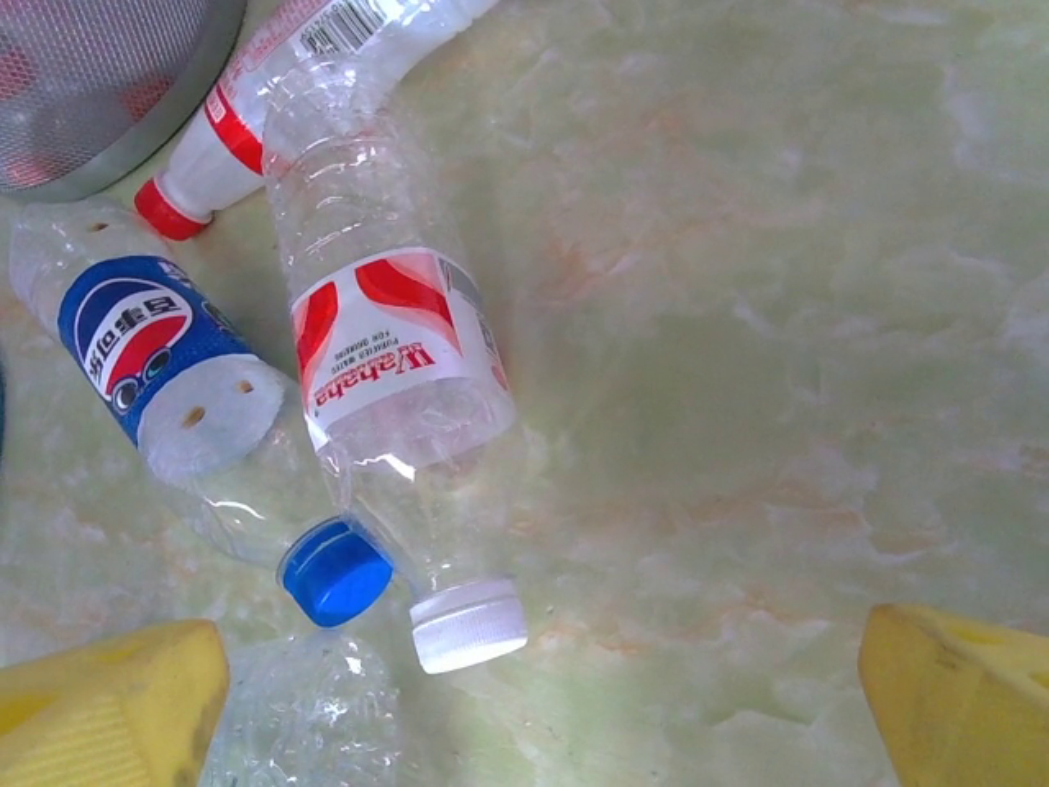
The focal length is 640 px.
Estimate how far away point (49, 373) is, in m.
0.33
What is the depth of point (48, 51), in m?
0.30
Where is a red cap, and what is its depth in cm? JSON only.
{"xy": [158, 212], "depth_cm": 30.3}
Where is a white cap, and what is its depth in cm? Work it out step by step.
Location: (471, 623)
Edges: (415, 640), (522, 609)
Size in the image = √((522 − 415)² + (640 − 609)²) = 111 px
Actual size ≈ 3.1 cm
Depth = focal length × actual size / size in the image = 640 × 3.1 / 111 = 17.9 cm
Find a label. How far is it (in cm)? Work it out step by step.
Location: (136, 323)
Edges: (86, 377), (196, 288)
Size in the image = √((196 − 86)² + (377 − 288)²) = 141 px
Actual size ≈ 5.2 cm
Depth = focal length × actual size / size in the image = 640 × 5.2 / 141 = 23.6 cm
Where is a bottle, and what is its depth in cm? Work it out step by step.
Location: (208, 417)
Edges: (137, 450), (261, 361)
Size in the image = √((261 − 137)² + (450 − 361)²) = 153 px
Actual size ≈ 5.1 cm
Depth = focal length × actual size / size in the image = 640 × 5.1 / 153 = 21.3 cm
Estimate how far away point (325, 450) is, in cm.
19.3
